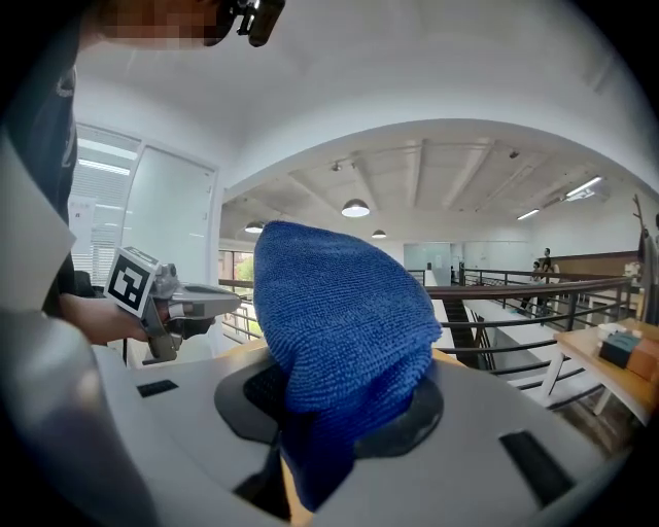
Q: Depth estimate for the spot at (408,227), please. (in meters)
A: 4.84 metres.
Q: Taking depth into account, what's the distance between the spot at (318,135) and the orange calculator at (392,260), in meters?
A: Not visible.
Q: Could you estimate how far the spot at (202,214) is from the camera, in meters?
A: 1.35 metres.
